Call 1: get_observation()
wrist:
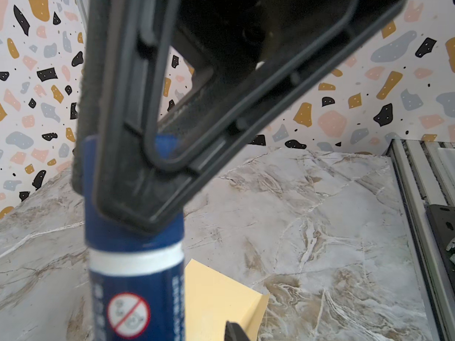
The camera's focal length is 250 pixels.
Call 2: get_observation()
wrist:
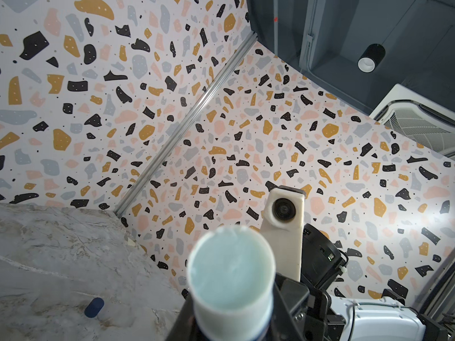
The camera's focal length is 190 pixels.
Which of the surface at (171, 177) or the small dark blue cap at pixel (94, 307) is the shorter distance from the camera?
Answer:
small dark blue cap at pixel (94, 307)
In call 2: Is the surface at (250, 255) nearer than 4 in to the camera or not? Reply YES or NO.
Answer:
YES
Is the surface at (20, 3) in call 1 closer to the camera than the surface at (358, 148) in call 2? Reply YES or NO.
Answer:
YES
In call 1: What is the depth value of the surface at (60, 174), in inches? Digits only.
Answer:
22.1
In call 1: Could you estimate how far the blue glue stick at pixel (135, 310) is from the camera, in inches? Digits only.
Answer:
2.0
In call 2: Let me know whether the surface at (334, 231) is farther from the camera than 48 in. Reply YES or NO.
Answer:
NO
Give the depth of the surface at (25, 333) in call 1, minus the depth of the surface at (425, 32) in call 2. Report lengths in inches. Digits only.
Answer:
-67.6
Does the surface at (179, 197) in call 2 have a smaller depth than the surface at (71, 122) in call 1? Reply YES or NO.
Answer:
NO
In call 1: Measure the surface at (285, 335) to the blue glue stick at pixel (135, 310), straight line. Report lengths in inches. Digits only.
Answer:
11.5
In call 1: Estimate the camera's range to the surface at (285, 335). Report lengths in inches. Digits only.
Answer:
11.3
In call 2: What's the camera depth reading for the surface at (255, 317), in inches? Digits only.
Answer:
2.3
